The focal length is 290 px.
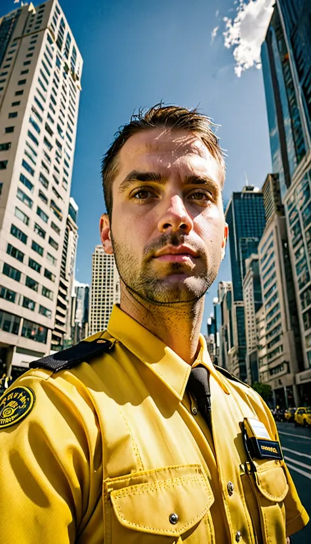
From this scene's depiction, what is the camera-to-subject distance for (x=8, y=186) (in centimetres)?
3719

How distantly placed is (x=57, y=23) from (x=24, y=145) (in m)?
40.4

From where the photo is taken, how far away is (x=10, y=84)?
48.9 metres

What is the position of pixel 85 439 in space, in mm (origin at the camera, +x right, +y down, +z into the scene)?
(-232, 556, 957)

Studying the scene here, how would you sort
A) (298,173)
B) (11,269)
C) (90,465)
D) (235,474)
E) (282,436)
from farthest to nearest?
(298,173) → (11,269) → (282,436) → (235,474) → (90,465)

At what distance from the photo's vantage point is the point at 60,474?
0.84 m

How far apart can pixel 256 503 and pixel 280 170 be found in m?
81.2

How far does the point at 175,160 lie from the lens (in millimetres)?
1570

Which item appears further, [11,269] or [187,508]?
[11,269]

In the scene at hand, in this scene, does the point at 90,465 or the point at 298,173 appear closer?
the point at 90,465

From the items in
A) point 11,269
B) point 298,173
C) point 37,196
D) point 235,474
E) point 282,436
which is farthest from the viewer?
point 298,173

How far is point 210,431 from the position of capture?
1.28 m

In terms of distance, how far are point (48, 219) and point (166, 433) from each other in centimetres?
4876

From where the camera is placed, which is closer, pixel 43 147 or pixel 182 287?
pixel 182 287

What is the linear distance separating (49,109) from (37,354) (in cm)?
4244

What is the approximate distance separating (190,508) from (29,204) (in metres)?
45.2

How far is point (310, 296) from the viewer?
5191 centimetres

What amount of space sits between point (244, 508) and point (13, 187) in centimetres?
4294

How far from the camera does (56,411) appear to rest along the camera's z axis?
93cm

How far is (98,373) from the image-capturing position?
121 cm

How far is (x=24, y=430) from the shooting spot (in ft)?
2.73

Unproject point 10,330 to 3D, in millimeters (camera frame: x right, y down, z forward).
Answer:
(-17212, 6955, 34156)

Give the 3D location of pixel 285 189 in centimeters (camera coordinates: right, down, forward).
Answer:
(3012, -1919, 6669)
